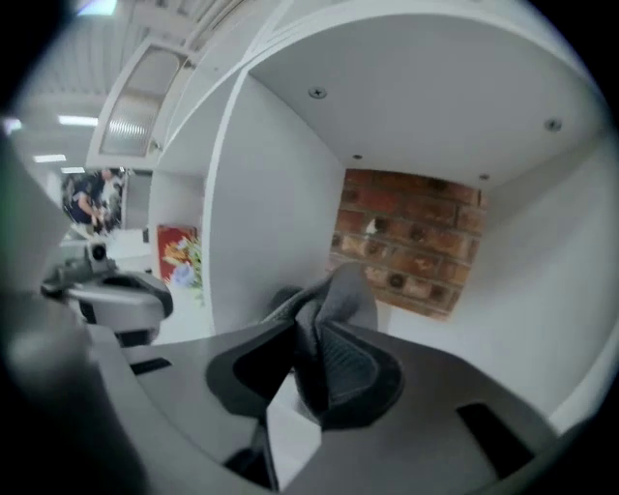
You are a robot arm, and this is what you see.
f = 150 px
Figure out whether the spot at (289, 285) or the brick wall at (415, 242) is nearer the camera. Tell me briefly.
Closer: the spot at (289, 285)
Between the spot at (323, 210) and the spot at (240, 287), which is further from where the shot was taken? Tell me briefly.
the spot at (323, 210)
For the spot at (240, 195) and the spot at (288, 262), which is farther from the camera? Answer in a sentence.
The farther one is the spot at (288, 262).
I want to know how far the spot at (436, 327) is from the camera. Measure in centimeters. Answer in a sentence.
It's 19.3cm away.
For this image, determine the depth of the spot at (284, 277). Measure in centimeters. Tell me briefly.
17.9cm, roughly.
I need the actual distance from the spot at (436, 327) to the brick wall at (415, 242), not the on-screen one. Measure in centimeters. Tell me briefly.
Close to 17.5cm.
